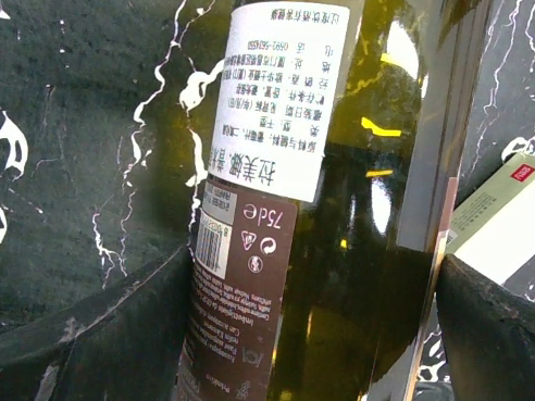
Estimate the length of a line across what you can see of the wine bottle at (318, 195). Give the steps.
True size ≈ 6.5 cm
Endpoints: (209, 176), (446, 218)
Apparent size = √((446 − 209)² + (218 − 176)²) = 241 px
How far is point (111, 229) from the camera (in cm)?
25.4
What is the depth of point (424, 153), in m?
0.116
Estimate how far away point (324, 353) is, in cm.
11.5
